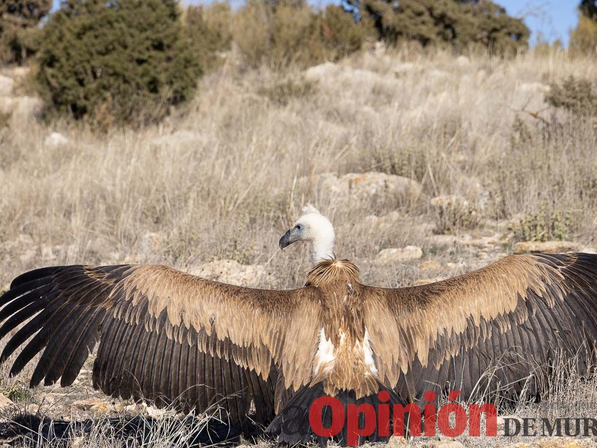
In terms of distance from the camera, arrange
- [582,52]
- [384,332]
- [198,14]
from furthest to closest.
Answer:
[198,14] > [582,52] > [384,332]

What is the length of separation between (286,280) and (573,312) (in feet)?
10.0

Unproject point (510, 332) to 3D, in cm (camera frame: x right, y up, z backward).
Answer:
(118, -60, -375)

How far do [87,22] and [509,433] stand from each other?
457 inches

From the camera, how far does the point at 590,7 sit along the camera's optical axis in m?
21.5

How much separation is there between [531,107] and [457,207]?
4.74 metres

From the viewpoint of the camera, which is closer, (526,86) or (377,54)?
(526,86)

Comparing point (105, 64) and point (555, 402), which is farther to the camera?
point (105, 64)

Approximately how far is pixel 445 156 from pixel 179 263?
4.11m

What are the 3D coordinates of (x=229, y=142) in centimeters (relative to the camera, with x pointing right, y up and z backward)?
(-106, 124, -1035)

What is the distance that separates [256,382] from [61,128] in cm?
1014

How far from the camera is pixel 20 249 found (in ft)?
25.3

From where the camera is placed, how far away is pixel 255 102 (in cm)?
1288

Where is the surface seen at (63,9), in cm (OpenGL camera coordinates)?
(-464, 423, -1343)

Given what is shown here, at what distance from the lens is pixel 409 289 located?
3.83 m

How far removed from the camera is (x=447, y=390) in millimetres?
3719

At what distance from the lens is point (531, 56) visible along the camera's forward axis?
49.4ft

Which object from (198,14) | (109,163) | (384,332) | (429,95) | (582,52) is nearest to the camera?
(384,332)

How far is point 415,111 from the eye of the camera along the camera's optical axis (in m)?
11.4

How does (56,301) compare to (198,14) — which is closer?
(56,301)

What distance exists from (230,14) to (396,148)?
12.2m

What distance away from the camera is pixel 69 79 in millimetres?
12715

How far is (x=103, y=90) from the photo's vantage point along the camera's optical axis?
1265 cm
